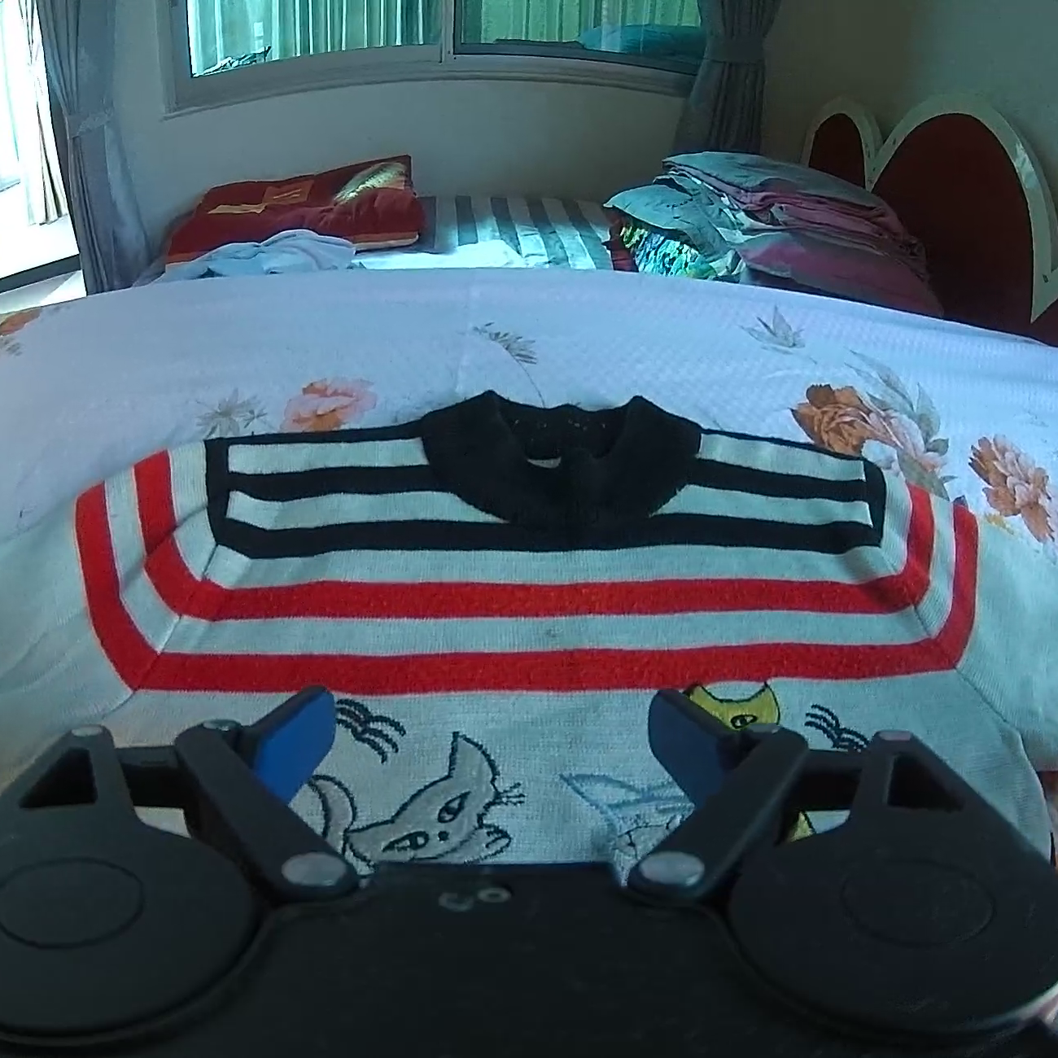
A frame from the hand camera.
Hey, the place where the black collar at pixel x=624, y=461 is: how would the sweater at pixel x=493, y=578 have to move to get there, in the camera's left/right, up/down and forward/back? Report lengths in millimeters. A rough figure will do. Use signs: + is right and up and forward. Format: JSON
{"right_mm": 70, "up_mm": 60, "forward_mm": 50}
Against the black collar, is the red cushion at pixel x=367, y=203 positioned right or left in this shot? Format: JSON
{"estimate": "left"}
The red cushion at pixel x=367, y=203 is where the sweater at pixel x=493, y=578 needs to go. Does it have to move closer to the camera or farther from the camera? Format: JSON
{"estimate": "farther"}
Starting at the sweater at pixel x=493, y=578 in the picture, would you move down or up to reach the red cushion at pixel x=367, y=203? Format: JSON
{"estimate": "up"}
